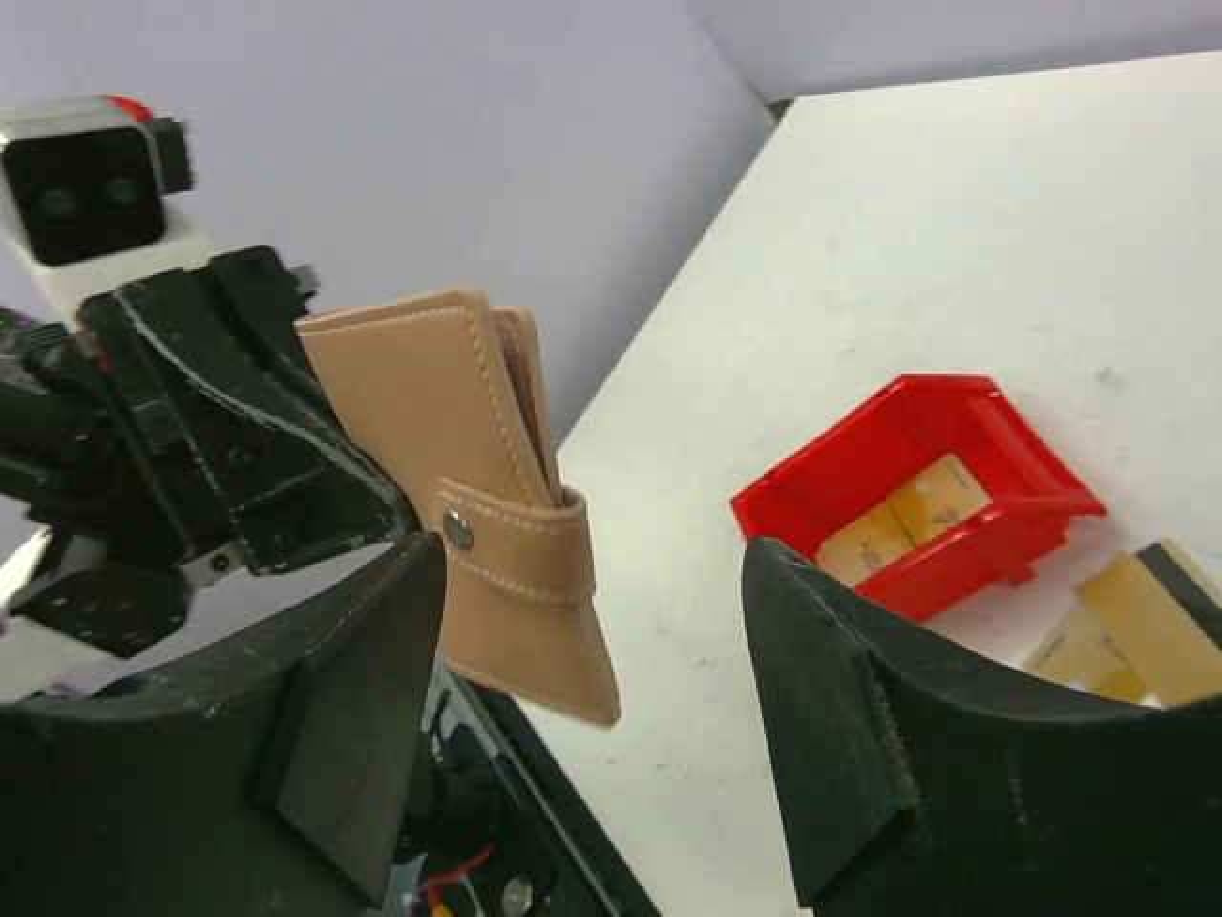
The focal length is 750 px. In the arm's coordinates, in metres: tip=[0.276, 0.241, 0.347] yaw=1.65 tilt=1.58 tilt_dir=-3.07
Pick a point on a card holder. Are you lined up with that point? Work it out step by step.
Card holder: at (430, 381)
Going straight down, the gripper lands at: (1109, 862)
Gap right in the image ≈ -0.015 m
Gap up in the image ≈ 0.031 m
Image right, in the arm's axes = (cos(yaw), sin(yaw)) = (cos(1.65), sin(1.65)) = (-0.079, 0.997)
Image up, in the arm's axes = (-sin(yaw), cos(yaw)) = (-0.997, -0.079)
Move = gap right × image right + gap up × image up = -0.015 × (-0.079, 0.997) + 0.031 × (-0.997, -0.079) = (-0.030, -0.017) m
New position = tip + move = (0.276, 0.241) + (-0.030, -0.017) = (0.246, 0.224) m
Length of the move = √((-0.030)² + (-0.017)²) = 0.034 m
Lined up (within 0.02 m)? 0.034 ≥ 0.02, so no
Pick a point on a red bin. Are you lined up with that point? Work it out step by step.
Red bin: at (923, 419)
Going straight down, the gripper lands at: (1109, 862)
Gap right in the image ≈ 0.002 m
Gap up in the image ≈ 0.251 m
Image right, in the arm's axes = (cos(yaw), sin(yaw)) = (cos(1.65), sin(1.65)) = (-0.079, 0.997)
Image up, in the arm's axes = (-sin(yaw), cos(yaw)) = (-0.997, -0.079)
Move = gap right × image right + gap up × image up = 0.002 × (-0.079, 0.997) + 0.251 × (-0.997, -0.079) = (-0.250, -0.018) m
New position = tip + move = (0.276, 0.241) + (-0.250, -0.018) = (0.026, 0.223) m
Length of the move = √((-0.250)² + (-0.018)²) = 0.251 m
Lined up (within 0.02 m)? 0.251 ≥ 0.02, so no
